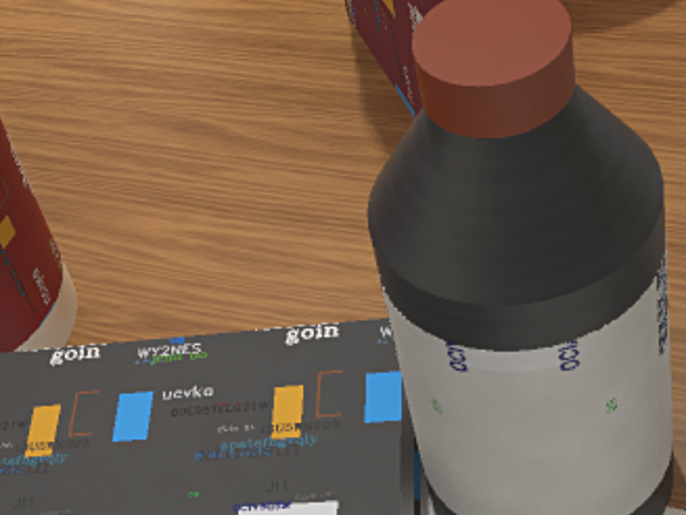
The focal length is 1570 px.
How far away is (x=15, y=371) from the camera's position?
416 millimetres

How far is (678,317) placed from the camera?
434 millimetres

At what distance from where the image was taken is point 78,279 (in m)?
0.486

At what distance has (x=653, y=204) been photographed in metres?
0.325
